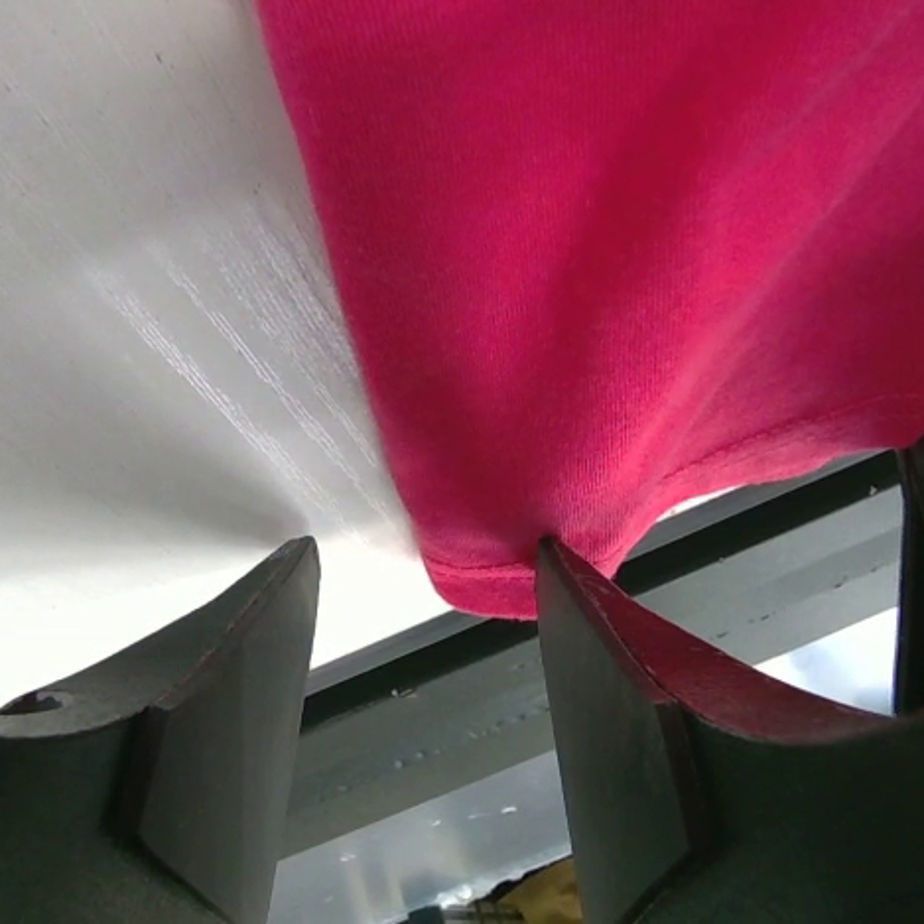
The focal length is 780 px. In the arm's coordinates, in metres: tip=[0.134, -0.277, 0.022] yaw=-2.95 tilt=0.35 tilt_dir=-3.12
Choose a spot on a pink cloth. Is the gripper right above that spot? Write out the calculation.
Pink cloth: pixel (674, 243)
Going straight down, the gripper lands at: (418, 538)
Gap right in the picture ~ 0.037 m
Gap up in the picture ~ 0.063 m
Picture right, in the arm's axes = (cos(yaw), sin(yaw)) = (cos(-2.95), sin(-2.95)) = (-0.982, -0.190)
Picture up, in the arm's axes = (-sin(yaw), cos(yaw)) = (0.190, -0.982)
Move = gap right * picture right + gap up * picture up = 0.037 * (-0.982, -0.190) + 0.063 * (0.190, -0.982) = (-0.024, -0.069) m
Target = tip + move = (0.134, -0.277) + (-0.024, -0.069) = (0.110, -0.346) m
Distance to move = sqrt((-0.024)**2 + (-0.069)**2) = 0.073 m
Lined up (within 0.02 m)? 0.073 >= 0.02, so no
